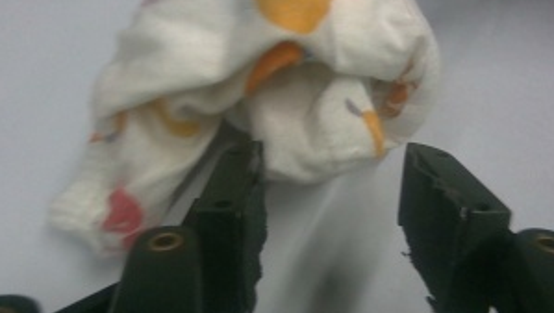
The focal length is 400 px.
### Could you figure out which of the balled-up cloth at (275, 80) and the point at (536, 26) is farther away?
Between the balled-up cloth at (275, 80) and the point at (536, 26), the object deeper in the scene is the point at (536, 26).

### Report the depth value at the point at (156, 39). Round it.
Looking through the camera, the point at (156, 39) is about 9 cm away.

### Can you estimate how far the balled-up cloth at (275, 80) is from the point at (78, 182)? Round it.
Measured in 3D, the distance from the point at (78, 182) to the balled-up cloth at (275, 80) is 7 cm.

### What's the distance from my viewpoint to the point at (126, 145)? Round it.
From the viewpoint of this photo, the point at (126, 145) is 10 cm away.

### In three-dimensional space, how far apart are the point at (6, 212) and the point at (156, 39)? Round it.
The 3D distance between the point at (6, 212) and the point at (156, 39) comes to 9 cm.

### Looking at this photo, would you say the point at (421, 43) is nearer to the camera than the point at (6, 212)? Write 1 for yes and 0 for no.
1

